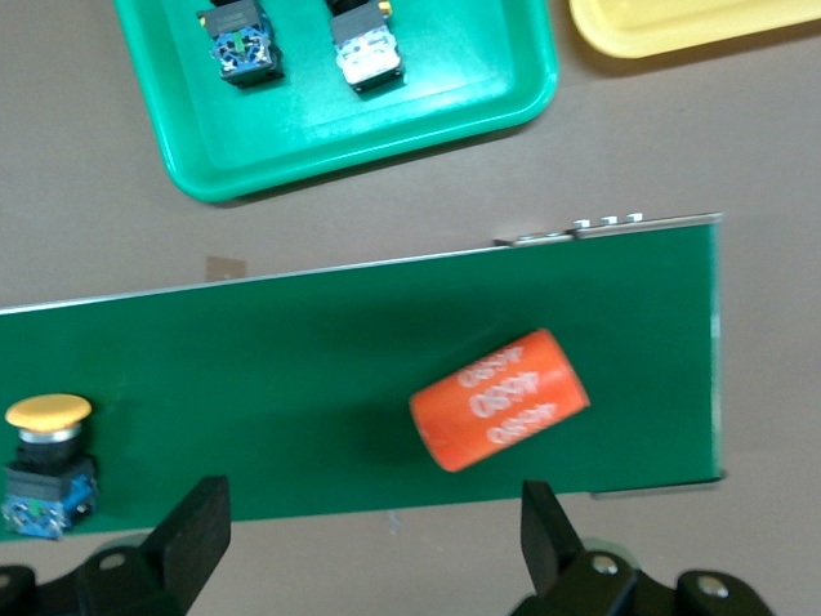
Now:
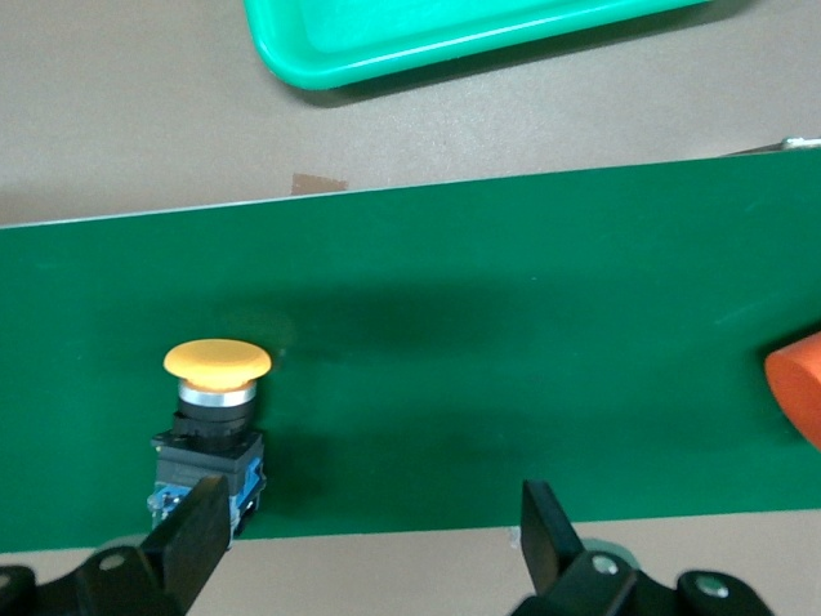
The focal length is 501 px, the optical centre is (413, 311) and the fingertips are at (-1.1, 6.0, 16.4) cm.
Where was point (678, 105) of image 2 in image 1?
[487, 196]
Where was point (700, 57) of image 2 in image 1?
[503, 161]
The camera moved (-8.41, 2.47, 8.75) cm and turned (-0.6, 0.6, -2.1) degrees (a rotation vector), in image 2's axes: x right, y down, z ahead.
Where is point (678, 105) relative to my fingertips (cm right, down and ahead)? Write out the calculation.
In image 1: (487, 196)
Lens distortion: small
Corrected for the turn = (487, 196) rotated by (0.6, -0.6, 2.1) degrees = (486, 193)
Shift in x = 486 - 678 = -192 px
Pixels from centre = 486 - 413 = 73 px
Depth = (focal length × move right - pixels from centre × move ahead) / shift = (501 × (-8.41) - 73 × 8.75) / (-192) = (-4213.41 - 638.75) / (-192) = -4852.16 / (-192) = 25.3 cm
Right of the camera ≈ 13.6 cm
Down from the camera ≈ -10.6 cm
Offset = (right, down, depth) - fingertips = (13.6, -10.6, 25.3) - (-1.1, 6.0, 16.4) = (14.7, -16.6, 8.9) cm
Would the fingertips close on that exact spot? no
